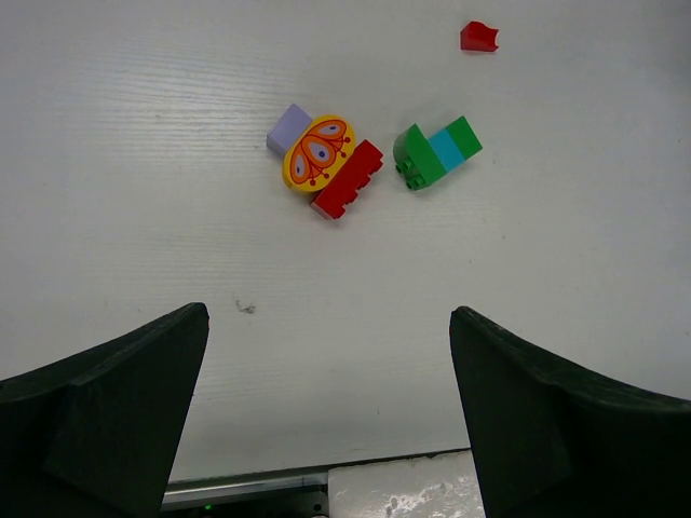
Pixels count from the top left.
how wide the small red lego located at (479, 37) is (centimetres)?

The true width of the small red lego located at (479, 37) is 3.2 cm.

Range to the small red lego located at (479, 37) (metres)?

Relative to the camera, the small red lego located at (479, 37) sits at a depth of 0.354 m.

